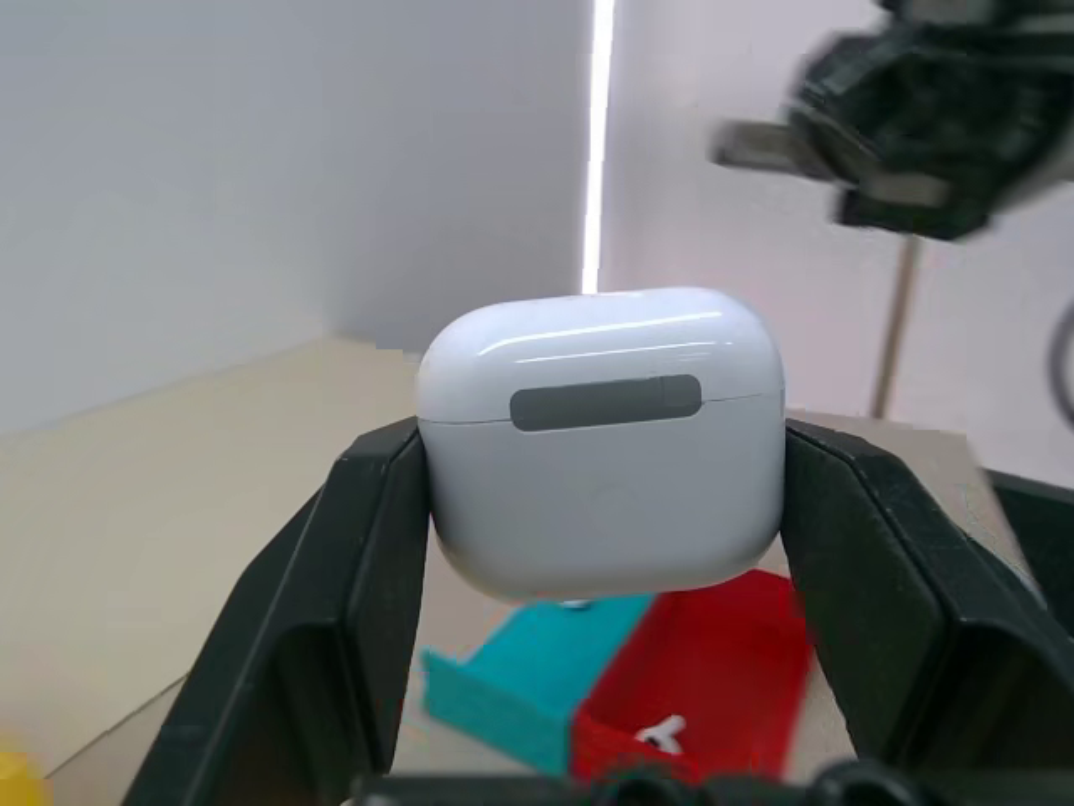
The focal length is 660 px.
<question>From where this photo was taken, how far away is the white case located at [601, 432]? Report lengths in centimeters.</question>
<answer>9</answer>
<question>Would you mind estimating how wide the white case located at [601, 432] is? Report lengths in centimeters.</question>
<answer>5</answer>
